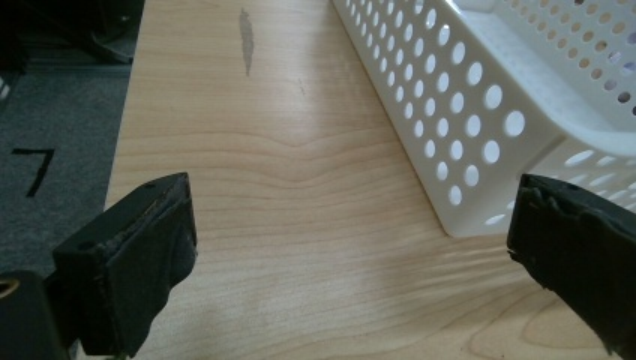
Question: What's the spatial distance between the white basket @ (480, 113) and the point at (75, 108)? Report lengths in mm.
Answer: 1203 mm.

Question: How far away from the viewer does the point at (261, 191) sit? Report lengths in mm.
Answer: 163 mm.

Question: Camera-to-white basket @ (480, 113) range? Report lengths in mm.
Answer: 132 mm.

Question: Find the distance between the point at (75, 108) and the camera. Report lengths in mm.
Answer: 996 mm.

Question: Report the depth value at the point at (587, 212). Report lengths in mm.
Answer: 68 mm.

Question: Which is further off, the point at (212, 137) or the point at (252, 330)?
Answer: The point at (212, 137).

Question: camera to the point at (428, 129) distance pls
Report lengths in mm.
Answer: 171 mm.

